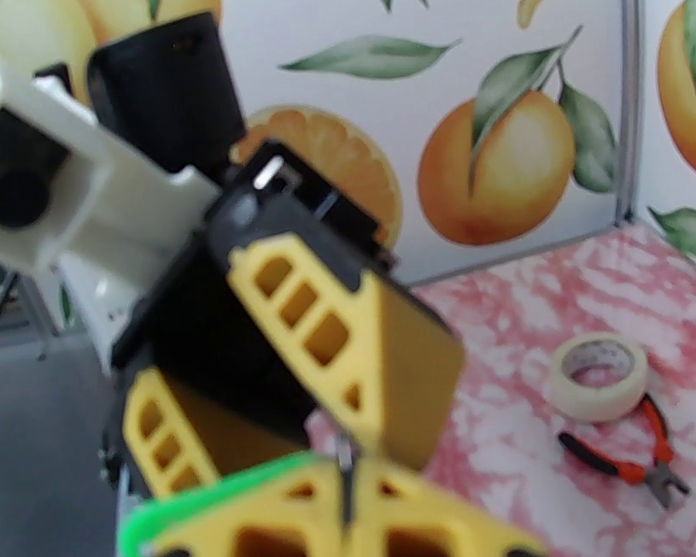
* **range to pixel (x=60, y=488):** 58.2 cm
* **pixel (x=472, y=340) or pixel (x=219, y=101) farther away:** pixel (x=472, y=340)
* **pixel (x=166, y=17) distance from viewpoint:** 64.8 cm
* **pixel (x=409, y=123) depth from viewpoint:** 79.5 cm
* **nearest pick (pixel (x=52, y=362), pixel (x=676, y=367)):** pixel (x=676, y=367)
